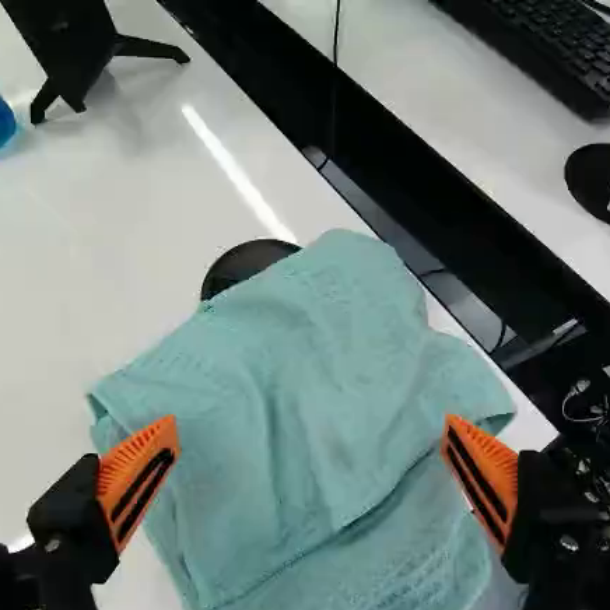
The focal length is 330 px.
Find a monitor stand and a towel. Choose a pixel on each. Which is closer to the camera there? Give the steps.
Monitor stand: pixel (593, 168), depth ≈ 26.5 cm
Towel: pixel (314, 532), depth ≈ 16.4 cm
Depths: 16.4 < 26.5
Closer: towel
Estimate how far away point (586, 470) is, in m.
0.740
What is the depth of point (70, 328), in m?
0.226
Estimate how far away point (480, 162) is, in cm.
26.9
